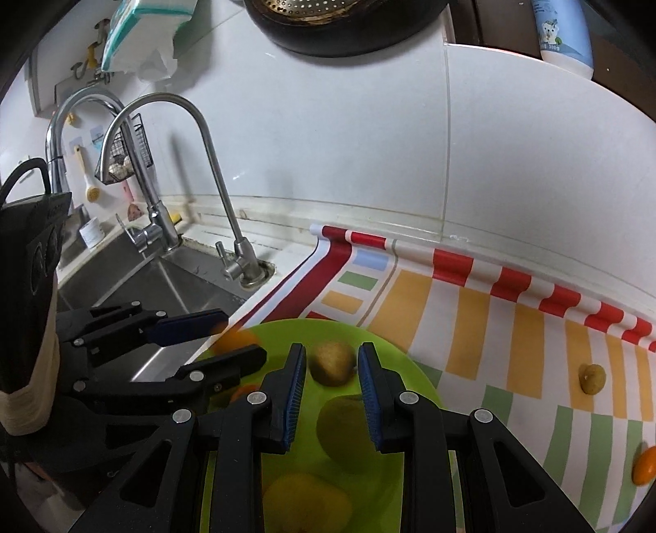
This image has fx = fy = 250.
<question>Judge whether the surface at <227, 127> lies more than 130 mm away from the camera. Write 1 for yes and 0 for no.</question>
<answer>1</answer>
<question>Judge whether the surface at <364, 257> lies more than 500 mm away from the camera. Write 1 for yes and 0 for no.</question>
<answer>0</answer>
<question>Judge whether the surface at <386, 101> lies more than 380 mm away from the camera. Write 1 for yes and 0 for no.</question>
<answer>0</answer>
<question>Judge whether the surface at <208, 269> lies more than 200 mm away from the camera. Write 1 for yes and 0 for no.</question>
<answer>1</answer>
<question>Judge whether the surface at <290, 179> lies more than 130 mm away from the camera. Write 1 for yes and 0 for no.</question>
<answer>1</answer>
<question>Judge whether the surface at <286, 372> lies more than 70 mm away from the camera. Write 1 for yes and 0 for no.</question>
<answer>1</answer>
